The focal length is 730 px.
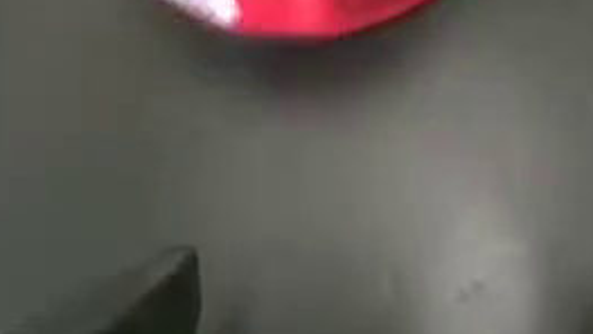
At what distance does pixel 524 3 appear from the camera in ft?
0.50

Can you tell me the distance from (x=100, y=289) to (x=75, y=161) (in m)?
0.07

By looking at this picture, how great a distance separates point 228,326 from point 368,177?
0.128ft

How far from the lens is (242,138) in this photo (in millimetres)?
149

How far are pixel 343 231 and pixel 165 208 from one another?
35 millimetres

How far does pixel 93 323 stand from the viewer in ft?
0.26

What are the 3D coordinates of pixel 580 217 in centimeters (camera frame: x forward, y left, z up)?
(14.0, -5.6, -1.0)

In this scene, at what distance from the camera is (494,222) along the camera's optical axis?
14.1 centimetres

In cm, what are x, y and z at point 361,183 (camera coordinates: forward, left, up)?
(14.5, -1.3, -0.3)

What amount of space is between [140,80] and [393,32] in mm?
53

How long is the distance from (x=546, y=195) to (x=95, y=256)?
88 millimetres

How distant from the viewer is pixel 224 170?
14.7 centimetres

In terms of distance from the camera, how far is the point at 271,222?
5.64 inches

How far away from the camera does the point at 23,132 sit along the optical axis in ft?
0.50

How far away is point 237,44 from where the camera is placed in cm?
15.5

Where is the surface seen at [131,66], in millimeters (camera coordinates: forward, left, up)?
(155, 34, 21)

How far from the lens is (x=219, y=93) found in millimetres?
152
